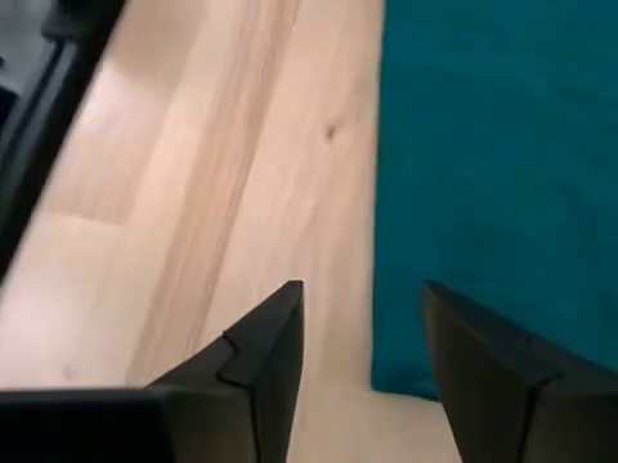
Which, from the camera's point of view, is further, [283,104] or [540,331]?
[283,104]

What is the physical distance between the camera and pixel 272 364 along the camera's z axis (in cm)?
6.7

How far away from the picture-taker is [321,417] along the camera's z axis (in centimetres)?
13.8

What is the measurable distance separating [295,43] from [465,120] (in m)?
0.083

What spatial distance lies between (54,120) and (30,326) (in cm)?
9.3

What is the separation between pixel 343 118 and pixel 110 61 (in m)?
0.120

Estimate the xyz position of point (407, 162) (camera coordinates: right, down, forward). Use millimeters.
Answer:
(38, -27, 160)

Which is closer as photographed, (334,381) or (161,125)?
(334,381)

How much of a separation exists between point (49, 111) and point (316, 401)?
17.5 centimetres

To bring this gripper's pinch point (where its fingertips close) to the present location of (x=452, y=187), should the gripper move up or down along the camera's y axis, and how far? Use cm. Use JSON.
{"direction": "up", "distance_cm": 3.5}

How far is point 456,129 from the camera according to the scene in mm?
160

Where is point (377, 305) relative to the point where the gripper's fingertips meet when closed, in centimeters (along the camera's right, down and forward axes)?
(0.9, 0.8, 3.7)

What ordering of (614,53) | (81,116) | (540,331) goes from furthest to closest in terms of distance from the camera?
(81,116) > (614,53) > (540,331)

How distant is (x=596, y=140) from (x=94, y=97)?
0.705 feet

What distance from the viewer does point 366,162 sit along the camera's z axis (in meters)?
0.163

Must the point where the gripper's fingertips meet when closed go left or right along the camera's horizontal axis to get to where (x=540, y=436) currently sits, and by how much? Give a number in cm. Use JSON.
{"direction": "right", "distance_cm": 1.7}

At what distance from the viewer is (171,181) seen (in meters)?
0.176

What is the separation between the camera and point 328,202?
0.527 feet

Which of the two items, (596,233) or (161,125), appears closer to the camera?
(596,233)

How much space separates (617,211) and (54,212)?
22.1 cm

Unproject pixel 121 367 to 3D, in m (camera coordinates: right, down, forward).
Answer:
(-0.069, 0.050, 0.156)

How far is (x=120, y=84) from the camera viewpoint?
19.8 centimetres

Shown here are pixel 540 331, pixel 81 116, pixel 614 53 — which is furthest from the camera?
pixel 81 116

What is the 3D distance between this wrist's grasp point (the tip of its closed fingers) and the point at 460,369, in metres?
0.032

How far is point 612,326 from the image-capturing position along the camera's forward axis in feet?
0.427

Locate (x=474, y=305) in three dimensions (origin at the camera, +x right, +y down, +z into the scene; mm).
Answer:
(36, 16, 88)

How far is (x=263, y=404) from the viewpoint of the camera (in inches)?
2.50
